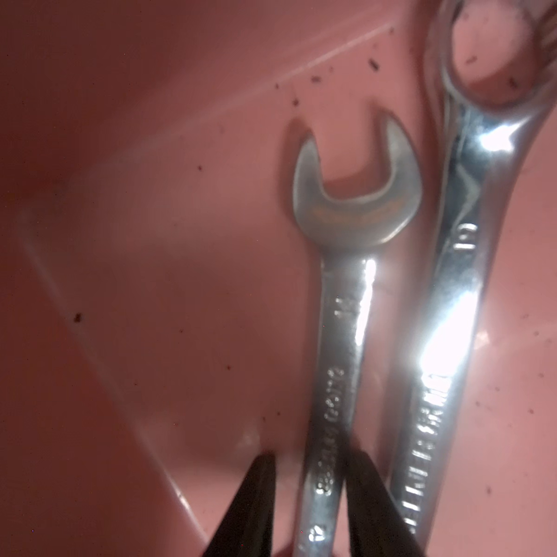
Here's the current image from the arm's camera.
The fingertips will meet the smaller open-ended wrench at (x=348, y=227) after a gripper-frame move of 0.8 cm to the right, 6.5 cm up and 0.9 cm forward.
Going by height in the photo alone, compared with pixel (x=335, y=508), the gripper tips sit higher.
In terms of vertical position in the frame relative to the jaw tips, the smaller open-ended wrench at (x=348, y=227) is further up.
